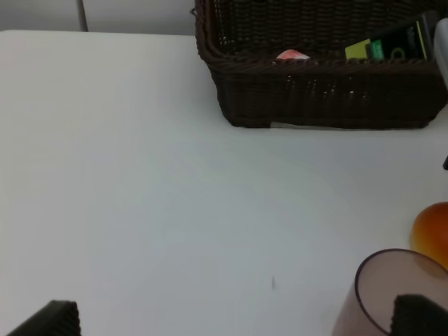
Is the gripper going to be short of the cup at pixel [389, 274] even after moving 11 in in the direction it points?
Nope

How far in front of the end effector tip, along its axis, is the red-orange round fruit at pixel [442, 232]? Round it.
10 in

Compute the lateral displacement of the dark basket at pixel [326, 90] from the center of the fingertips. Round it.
Right: 4 in

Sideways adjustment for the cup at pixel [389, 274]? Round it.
Right: 4 in

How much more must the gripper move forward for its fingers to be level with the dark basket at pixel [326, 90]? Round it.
15 in

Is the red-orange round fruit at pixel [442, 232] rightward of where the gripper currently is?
Yep

